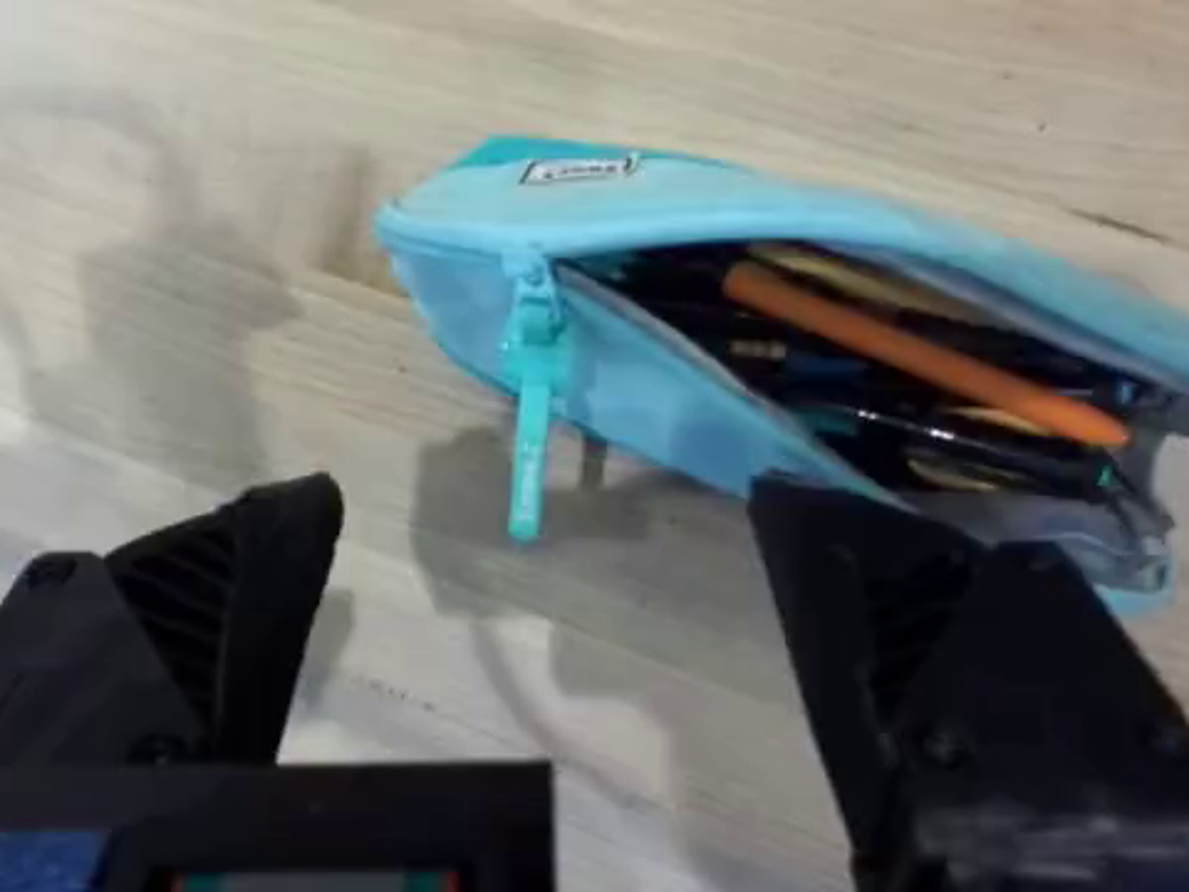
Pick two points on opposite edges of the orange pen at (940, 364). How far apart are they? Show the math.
True size ≈ 11.3 cm
Edge pixels: (726, 274), (1125, 443)
Size in the image = sqrt((1125 - 726)^2 + (443 - 274)^2) = 433 px
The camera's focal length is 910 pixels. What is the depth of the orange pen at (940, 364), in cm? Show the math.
Distance from the camera = focal length * true size / size in the image = 910 * 11.3 / 433 = 23.7 cm
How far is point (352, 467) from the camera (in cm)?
33.2
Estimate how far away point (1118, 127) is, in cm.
27.7
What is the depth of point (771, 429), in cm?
22.5
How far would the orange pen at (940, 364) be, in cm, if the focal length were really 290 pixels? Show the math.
Distance from the camera = focal length * true size / size in the image = 290 * 11.3 / 433 = 7.6 cm
